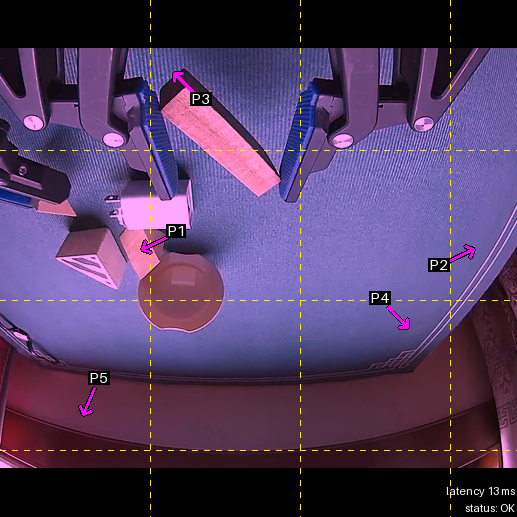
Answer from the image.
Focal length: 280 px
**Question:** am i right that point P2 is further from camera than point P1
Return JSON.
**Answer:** {"estimate": true}

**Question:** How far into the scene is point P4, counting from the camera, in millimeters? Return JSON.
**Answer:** {"estimate_mm": 332}

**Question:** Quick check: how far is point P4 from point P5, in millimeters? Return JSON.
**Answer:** {"estimate_mm": 574}

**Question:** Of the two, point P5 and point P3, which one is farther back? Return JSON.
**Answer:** {"estimate": "point P5"}

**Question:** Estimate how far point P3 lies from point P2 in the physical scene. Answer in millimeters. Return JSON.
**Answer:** {"estimate_mm": 297}

